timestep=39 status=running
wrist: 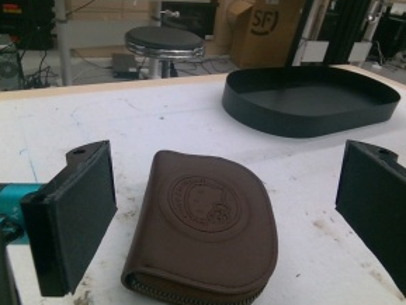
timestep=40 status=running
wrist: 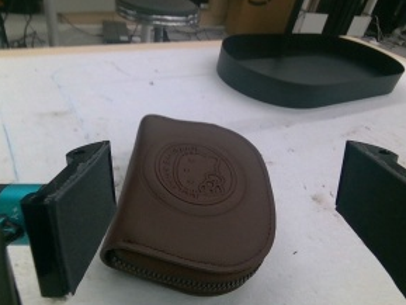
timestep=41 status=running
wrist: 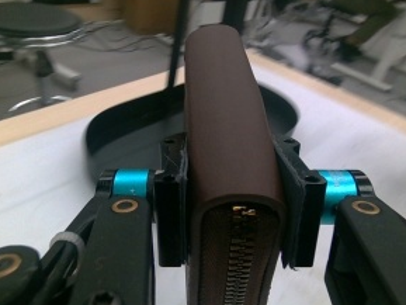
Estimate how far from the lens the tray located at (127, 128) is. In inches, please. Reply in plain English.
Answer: Roughly 14.2 inches.
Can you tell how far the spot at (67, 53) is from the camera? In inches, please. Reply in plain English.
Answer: It's 77.8 inches away.
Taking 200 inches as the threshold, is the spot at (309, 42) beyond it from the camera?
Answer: no
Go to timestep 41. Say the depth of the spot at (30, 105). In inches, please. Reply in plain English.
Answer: I'd say 55.2 inches.
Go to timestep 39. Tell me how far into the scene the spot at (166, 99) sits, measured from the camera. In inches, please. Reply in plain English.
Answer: Roughly 16.1 inches.
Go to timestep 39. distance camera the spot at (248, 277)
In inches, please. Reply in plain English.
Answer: That's 6.4 inches.
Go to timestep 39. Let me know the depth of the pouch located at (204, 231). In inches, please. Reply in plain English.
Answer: Around 7.0 inches.
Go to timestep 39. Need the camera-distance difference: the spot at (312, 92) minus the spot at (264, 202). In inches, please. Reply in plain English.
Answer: About 12.2 inches further away.
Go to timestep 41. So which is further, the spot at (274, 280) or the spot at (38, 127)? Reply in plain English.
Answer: I'd go with the spot at (38, 127).
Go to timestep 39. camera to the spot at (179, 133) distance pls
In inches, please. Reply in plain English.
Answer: The depth is 13.2 inches.
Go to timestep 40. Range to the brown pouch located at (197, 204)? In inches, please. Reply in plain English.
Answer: Maybe 6.3 inches.
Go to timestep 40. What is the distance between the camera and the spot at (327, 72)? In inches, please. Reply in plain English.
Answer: Its depth is about 18.1 inches.
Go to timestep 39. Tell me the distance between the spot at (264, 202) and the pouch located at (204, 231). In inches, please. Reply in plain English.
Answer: My estimate is 2.0 inches.
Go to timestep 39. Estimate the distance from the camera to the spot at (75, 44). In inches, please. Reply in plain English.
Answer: It's 66.2 inches away.
